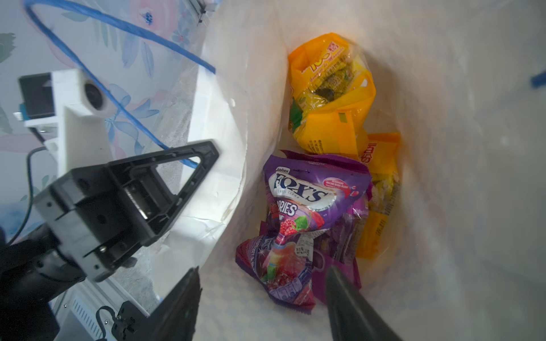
How much does the wrist need to advance for the fingertips to be even with the yellow-orange pack at (330, 75), in millimetres? Answer in JSON. -> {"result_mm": 215}
Is the yellow-orange pack at (330, 75) left or right of the gripper, and by how much, in millimetres? Answer in JSON. Positive means right. -> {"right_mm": 99}
State the lateral offset of the orange chip bag at (378, 157) with respect to the gripper tips. (in millimetres) Answer in JSON. Positive means right. -> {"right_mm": 168}
How far is it, along the gripper's heading, from the fingertips to the orange chip bag at (378, 157), in millimetres? Answer in JSON. -> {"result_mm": 179}
